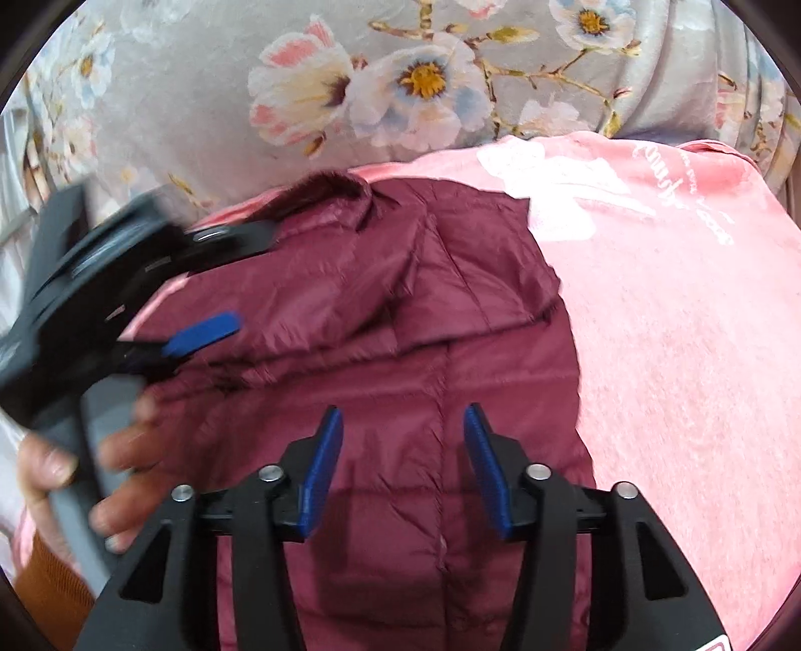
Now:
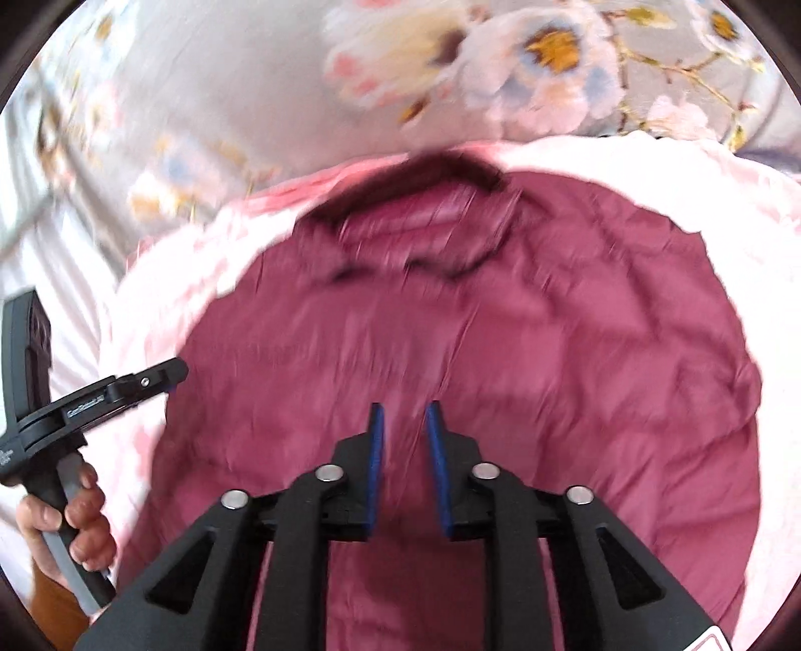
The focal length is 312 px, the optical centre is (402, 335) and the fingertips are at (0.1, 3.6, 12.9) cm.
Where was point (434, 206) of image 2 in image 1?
[319, 214]
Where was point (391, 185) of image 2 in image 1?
[290, 201]
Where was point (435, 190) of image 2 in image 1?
[322, 202]
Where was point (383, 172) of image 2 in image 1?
[284, 192]
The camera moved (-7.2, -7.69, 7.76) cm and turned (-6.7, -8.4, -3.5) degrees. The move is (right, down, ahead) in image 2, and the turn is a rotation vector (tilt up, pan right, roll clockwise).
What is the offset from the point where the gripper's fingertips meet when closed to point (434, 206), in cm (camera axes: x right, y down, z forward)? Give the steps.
In image 1: (319, 214)
Lens distortion: too large to triangulate
Estimated depth ≈ 27.6 cm
Right of the camera ≈ 3.0 cm
Down from the camera ≈ -12.2 cm
Offset = (right, down, depth) − fingertips = (3.0, -12.2, 27.6) − (0.1, 3.6, 12.9) = (2.9, -15.8, 14.7) cm
Between the fingers? no
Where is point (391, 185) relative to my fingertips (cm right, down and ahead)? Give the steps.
In image 1: (290, 201)
Lens distortion: too large to triangulate
Estimated depth ≈ 28.6 cm
Right of the camera ≈ -1.1 cm
Down from the camera ≈ -15.0 cm
Offset = (right, down, depth) − fingertips = (-1.1, -15.0, 28.6) − (0.1, 3.6, 12.9) = (-1.2, -18.6, 15.7) cm
Between the fingers? no
